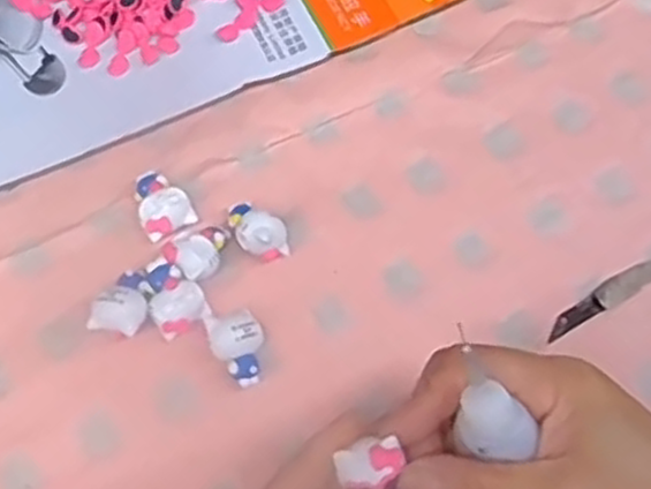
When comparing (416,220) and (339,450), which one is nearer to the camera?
(339,450)

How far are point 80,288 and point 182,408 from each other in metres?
0.075

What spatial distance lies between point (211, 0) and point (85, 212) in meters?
0.133

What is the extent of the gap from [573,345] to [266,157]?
174 millimetres

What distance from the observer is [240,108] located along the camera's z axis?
445mm

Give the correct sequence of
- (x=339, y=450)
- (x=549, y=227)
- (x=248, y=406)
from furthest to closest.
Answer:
1. (x=549, y=227)
2. (x=248, y=406)
3. (x=339, y=450)

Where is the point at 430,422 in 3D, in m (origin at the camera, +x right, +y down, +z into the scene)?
(0.038, 0.065, 0.320)

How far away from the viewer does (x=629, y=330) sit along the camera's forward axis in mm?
419

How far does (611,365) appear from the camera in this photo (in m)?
0.414

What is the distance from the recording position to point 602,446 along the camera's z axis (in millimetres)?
303

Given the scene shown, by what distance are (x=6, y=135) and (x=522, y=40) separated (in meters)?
0.280

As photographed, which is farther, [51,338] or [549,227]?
[549,227]

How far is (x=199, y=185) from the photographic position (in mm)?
425

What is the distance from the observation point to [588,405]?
1.002 ft

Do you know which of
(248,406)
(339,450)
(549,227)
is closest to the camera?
(339,450)

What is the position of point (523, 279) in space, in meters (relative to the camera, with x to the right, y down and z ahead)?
(0.096, 0.017, 0.424)

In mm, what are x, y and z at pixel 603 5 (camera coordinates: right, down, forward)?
(154, -134, 487)

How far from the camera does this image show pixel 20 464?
376 millimetres

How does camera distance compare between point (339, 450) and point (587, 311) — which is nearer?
point (339, 450)

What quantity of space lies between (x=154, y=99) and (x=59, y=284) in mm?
105

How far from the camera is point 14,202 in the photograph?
41.3 cm

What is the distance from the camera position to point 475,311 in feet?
1.363

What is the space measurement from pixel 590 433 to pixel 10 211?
0.279m
